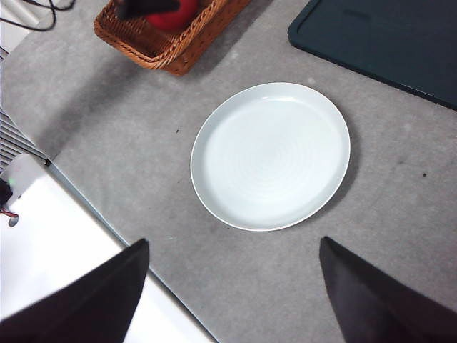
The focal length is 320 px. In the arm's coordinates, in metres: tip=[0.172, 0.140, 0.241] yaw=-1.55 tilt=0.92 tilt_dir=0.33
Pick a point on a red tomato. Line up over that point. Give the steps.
Red tomato: at (167, 21)
Going straight down, the gripper lands at: (318, 304)
Error right in the image ≈ -0.168 m
Error up in the image ≈ 0.389 m
Image right, in the arm's axes = (cos(yaw), sin(yaw)) = (cos(-1.55), sin(-1.55)) = (0.021, -1.000)
Image up, in the arm's axes = (-sin(yaw), cos(yaw)) = (1.000, 0.021)
Move = error right × image right + error up × image up = -0.168 × (0.021, -1.000) + 0.389 × (1.000, 0.021) = (0.385, 0.176) m
New position = tip + move = (0.172, 0.140) + (0.385, 0.176) = (0.557, 0.316) m
Length of the move = √(0.385² + 0.176²) = 0.423 m
Already lined up (within 0.02 m)? 0.423 ≥ 0.02, so no
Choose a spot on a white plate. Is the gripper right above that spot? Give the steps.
White plate: at (272, 149)
Going straight down, the gripper lands at: (318, 304)
Error right in the image ≈ -0.032 m
Error up in the image ≈ 0.169 m
Image right, in the arm's axes = (cos(yaw), sin(yaw)) = (cos(-1.55), sin(-1.55)) = (0.021, -1.000)
Image up, in the arm's axes = (-sin(yaw), cos(yaw)) = (1.000, 0.021)
Move = error right × image right + error up × image up = -0.032 × (0.021, -1.000) + 0.169 × (1.000, 0.021) = (0.168, 0.036) m
New position = tip + move = (0.172, 0.140) + (0.168, 0.036) = (0.340, 0.176) m
Length of the move = √(0.168² + 0.036²) = 0.172 m
Lined up (within 0.02 m)? 0.172 ≥ 0.02, so no
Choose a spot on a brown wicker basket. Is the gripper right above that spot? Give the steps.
Brown wicker basket: at (189, 46)
Going straight down, the gripper lands at: (318, 304)
Error right in the image ≈ -0.129 m
Error up in the image ≈ 0.327 m
Image right, in the arm's axes = (cos(yaw), sin(yaw)) = (cos(-1.55), sin(-1.55)) = (0.021, -1.000)
Image up, in the arm's axes = (-sin(yaw), cos(yaw)) = (1.000, 0.021)
Move = error right × image right + error up × image up = -0.129 × (0.021, -1.000) + 0.327 × (1.000, 0.021) = (0.324, 0.136) m
New position = tip + move = (0.172, 0.140) + (0.324, 0.136) = (0.496, 0.276) m
Length of the move = √(0.324² + 0.136²) = 0.351 m
Lined up (within 0.02 m)? 0.351 ≥ 0.02, so no
